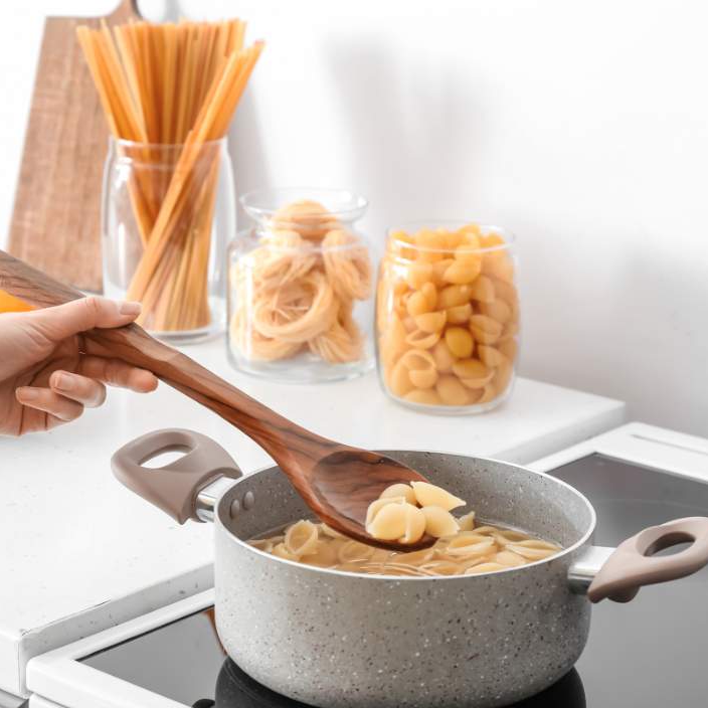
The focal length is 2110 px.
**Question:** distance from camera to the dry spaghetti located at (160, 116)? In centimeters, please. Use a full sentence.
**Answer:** Looking through the camera, the dry spaghetti located at (160, 116) is about 163.1 centimeters away.

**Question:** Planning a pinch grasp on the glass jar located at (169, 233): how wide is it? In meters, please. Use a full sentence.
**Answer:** Measured across, the glass jar located at (169, 233) comes to 0.104 meters.

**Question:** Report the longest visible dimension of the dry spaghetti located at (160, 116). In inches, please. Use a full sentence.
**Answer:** Based on the photo, the length of the dry spaghetti located at (160, 116) is estimated at 9.2 inches.

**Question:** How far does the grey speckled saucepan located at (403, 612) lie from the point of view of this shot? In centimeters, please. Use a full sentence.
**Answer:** The grey speckled saucepan located at (403, 612) sits 104.3 centimeters from the camera.

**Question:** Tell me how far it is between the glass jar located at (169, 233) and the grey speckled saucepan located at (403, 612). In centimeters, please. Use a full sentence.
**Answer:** The distance of the glass jar located at (169, 233) from the grey speckled saucepan located at (403, 612) is about 64.7 centimeters.

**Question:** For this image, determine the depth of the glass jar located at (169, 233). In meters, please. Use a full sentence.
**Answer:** Seen from the camera, the glass jar located at (169, 233) lies at a depth of 1.626 meters.

